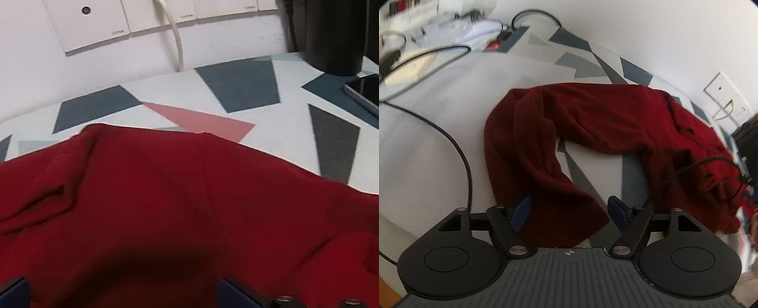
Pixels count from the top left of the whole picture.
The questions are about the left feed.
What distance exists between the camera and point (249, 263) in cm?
17.6

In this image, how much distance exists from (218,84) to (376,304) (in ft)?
0.920

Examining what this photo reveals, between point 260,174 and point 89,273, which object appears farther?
point 260,174

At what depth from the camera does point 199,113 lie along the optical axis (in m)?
0.322

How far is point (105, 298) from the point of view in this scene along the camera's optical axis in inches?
6.54

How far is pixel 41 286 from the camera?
174 mm

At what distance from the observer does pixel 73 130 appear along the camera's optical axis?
32.9 cm

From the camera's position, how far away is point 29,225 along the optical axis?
216 mm

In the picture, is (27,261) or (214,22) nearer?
(27,261)

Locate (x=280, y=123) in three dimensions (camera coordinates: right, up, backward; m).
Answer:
(0.088, 0.030, -0.295)

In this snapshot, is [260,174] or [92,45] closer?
[260,174]

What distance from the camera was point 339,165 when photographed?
0.811 feet

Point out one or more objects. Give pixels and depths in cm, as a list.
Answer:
- tablecloth (286, 122): 29.7 cm

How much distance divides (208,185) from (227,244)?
0.159ft

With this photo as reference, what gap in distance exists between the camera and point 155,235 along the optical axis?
7.68 inches

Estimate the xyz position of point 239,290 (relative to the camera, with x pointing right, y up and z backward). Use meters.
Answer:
(0.019, -0.048, -0.106)

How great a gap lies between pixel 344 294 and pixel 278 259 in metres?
0.046

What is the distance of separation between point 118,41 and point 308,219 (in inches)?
11.75
